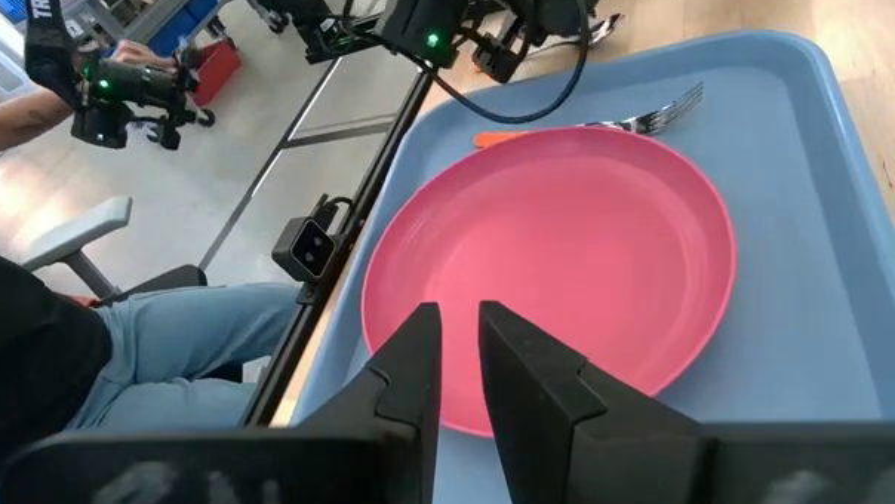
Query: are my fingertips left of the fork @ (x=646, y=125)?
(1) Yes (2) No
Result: 1
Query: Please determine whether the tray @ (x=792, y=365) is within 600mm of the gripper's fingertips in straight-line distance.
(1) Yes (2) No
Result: 1
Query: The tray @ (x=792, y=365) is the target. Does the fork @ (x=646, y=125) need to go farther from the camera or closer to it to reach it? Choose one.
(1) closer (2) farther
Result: 1
